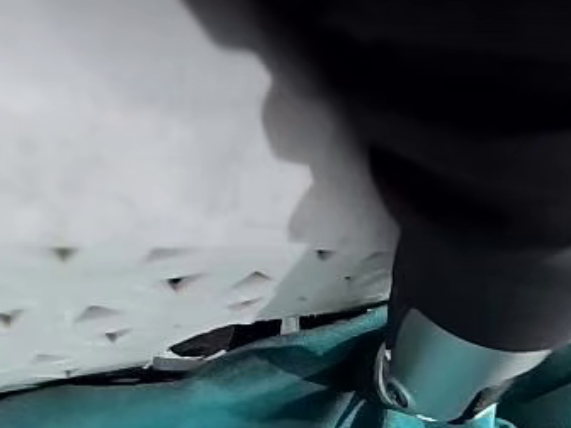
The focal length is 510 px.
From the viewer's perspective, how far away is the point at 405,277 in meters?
0.076

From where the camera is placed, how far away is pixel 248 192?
0.061 meters

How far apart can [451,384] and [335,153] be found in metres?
0.047

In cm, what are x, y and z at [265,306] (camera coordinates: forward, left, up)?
(8.9, 0.3, -1.6)

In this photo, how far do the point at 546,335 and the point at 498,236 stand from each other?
0.84 inches

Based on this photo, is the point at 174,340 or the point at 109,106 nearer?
the point at 109,106

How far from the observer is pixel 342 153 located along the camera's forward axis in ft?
0.215

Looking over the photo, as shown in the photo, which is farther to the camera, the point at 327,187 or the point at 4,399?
the point at 4,399

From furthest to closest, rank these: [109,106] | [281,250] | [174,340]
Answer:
[174,340] → [281,250] → [109,106]

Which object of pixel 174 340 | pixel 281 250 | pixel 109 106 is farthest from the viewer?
pixel 174 340

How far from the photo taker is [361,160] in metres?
0.068

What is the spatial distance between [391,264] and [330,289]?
0.039 ft

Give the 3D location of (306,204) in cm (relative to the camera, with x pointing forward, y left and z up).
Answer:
(6.6, -0.3, 0.1)

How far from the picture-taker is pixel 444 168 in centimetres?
5.9

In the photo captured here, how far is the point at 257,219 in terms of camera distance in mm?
64

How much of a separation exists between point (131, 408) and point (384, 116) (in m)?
0.072

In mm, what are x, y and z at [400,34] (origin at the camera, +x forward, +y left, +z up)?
(51, -11, 17)

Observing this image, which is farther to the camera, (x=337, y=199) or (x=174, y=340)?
(x=174, y=340)

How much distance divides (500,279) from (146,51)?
48 mm

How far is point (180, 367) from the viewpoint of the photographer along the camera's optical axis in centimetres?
10.5

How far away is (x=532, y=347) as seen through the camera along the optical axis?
0.073 metres

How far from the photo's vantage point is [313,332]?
109mm
